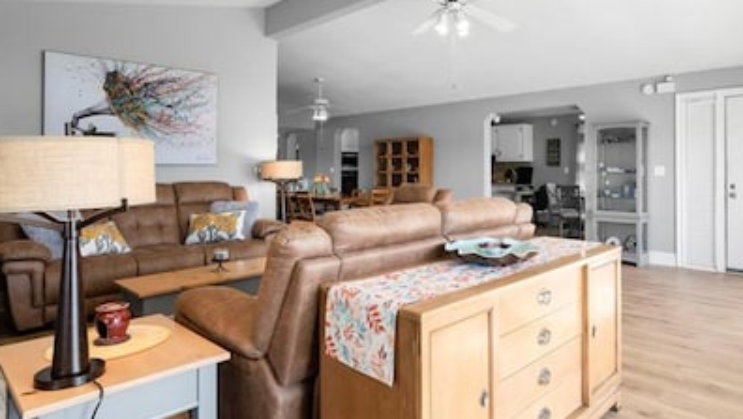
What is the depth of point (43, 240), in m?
3.863
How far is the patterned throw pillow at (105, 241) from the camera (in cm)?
404.5
